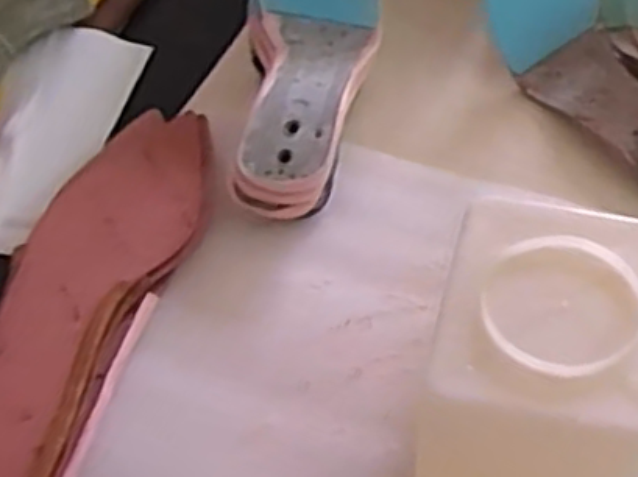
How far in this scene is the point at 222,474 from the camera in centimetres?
44.3

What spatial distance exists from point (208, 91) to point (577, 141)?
245mm

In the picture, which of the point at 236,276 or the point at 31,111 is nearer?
the point at 236,276

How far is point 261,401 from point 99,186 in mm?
180

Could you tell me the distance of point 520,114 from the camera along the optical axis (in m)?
0.607

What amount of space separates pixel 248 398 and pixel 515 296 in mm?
164

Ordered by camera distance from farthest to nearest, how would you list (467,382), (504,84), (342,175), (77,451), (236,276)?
(504,84), (342,175), (236,276), (77,451), (467,382)

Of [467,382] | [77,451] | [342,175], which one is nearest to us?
[467,382]

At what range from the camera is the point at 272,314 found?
497 mm

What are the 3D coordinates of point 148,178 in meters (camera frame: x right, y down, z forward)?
(-0.097, -0.034, 0.566)

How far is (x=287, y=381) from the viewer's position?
0.471 meters

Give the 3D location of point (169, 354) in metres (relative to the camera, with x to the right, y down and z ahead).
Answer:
(-0.075, 0.060, 0.484)

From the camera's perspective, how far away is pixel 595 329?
0.348 meters

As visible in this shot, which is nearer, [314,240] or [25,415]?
[25,415]

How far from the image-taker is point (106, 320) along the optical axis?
1.612 ft

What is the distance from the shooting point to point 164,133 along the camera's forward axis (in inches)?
23.37

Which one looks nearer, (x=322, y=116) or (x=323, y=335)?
(x=323, y=335)

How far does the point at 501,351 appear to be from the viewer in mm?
344

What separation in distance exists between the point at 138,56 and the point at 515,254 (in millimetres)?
366

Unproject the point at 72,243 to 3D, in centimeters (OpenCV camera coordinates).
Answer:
(-13.0, 0.4, 52.6)

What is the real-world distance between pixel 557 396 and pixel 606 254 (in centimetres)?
7.1

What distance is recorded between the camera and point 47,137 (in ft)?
1.978

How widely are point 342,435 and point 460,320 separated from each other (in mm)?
125
